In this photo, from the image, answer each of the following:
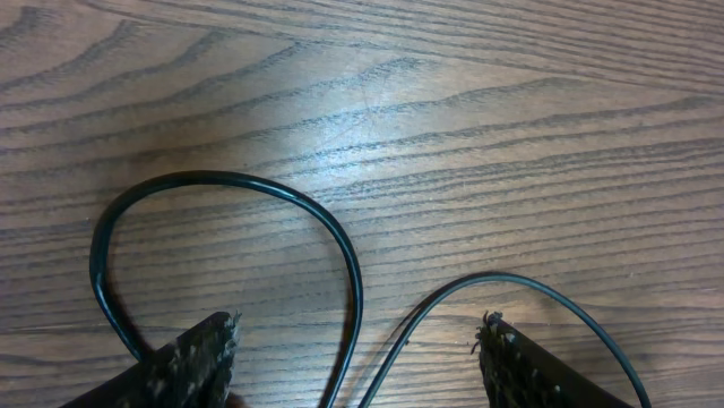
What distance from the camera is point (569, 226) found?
0.201 meters

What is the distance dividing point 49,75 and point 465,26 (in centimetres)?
17.2

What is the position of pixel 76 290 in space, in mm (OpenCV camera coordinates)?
(-114, 34, 144)

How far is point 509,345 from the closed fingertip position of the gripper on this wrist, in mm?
36

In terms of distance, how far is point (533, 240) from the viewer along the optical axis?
19.6 cm

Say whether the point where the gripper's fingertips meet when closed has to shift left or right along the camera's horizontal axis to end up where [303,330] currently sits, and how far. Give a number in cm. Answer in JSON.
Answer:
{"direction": "left", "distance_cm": 2.6}

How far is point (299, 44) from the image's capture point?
15.5 cm

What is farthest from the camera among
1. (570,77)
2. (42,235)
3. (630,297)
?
(630,297)

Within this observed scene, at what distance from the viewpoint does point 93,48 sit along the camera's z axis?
13.7 cm

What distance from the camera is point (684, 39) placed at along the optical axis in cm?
20.5

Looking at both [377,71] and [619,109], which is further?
[619,109]

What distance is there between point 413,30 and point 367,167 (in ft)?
0.215

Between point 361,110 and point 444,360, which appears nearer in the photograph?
point 361,110

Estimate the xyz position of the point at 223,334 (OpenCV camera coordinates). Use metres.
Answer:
(-0.034, 0.032, 0.089)

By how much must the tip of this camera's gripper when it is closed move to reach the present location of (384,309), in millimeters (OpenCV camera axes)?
(11, 17, 83)

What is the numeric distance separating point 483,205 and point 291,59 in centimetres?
11.4

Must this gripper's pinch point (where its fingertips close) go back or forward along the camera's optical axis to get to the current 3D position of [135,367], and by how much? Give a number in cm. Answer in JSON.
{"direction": "back", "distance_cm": 3.1}

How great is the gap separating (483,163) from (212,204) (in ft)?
0.420

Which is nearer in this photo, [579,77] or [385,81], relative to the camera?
[385,81]

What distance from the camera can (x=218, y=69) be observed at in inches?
5.83

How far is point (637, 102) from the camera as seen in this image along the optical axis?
0.664 ft

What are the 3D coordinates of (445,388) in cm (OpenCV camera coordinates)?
(4.3, 9.7, 19.3)

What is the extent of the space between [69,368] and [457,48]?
21.6cm

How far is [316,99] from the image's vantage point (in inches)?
6.25

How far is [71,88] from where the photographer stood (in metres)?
0.136

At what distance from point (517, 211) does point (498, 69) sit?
0.235 feet

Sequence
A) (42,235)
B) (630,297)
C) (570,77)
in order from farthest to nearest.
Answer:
(630,297) > (570,77) > (42,235)
